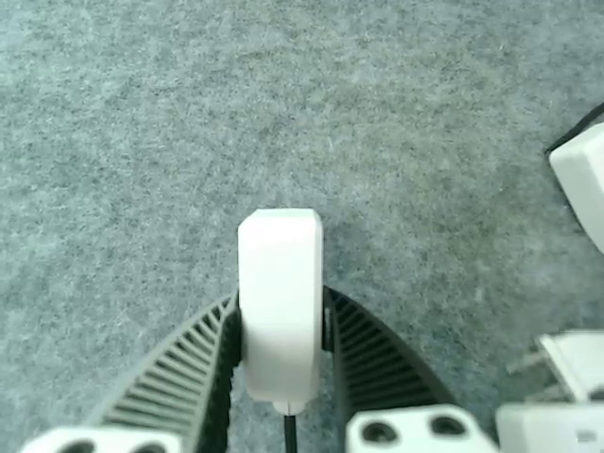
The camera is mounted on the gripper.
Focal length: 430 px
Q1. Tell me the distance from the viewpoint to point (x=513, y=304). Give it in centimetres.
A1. It's roughly 16.8 cm from the lens.

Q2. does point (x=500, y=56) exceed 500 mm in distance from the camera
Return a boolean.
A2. false

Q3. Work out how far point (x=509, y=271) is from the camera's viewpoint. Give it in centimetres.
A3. About 17.2 cm from the camera.

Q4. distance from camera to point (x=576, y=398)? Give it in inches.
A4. Somewhere near 5.5 in.

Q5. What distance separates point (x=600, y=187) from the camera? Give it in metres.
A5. I'd estimate 0.162 m.

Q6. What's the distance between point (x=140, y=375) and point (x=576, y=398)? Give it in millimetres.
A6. The distance is about 136 mm.

